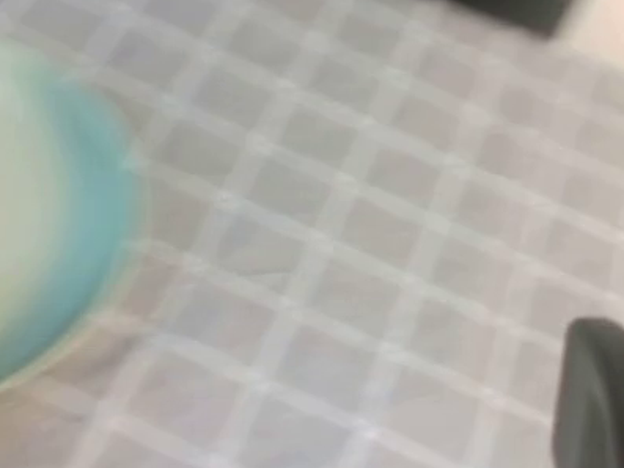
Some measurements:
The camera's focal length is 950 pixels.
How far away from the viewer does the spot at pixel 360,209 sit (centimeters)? 46.9
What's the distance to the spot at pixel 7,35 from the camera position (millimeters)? 476
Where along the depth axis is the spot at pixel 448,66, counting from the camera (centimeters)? 54.5
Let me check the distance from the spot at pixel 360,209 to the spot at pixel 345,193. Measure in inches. 0.5
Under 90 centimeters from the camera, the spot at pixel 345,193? Yes
